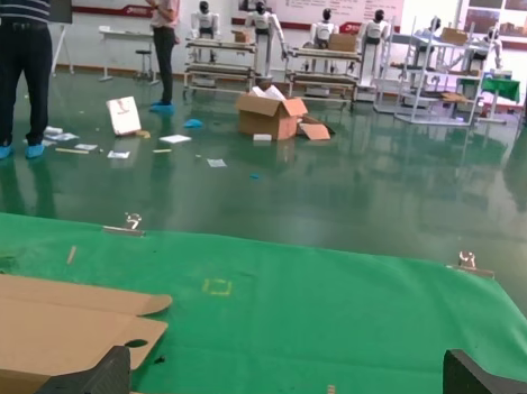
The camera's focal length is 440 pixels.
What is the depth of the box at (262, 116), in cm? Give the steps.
Physical size ≈ 58.6 cm
Endpoints: (239, 114), (296, 120)
Size in pixels = √((296 − 239)² + (120 − 114)²) = 57 px
Depth = focal length × physical size ÷ size in pixels = 440 × 58.6 ÷ 57 = 452.4 cm
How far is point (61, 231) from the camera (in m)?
0.752
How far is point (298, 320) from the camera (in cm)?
57.3
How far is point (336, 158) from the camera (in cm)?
391.6
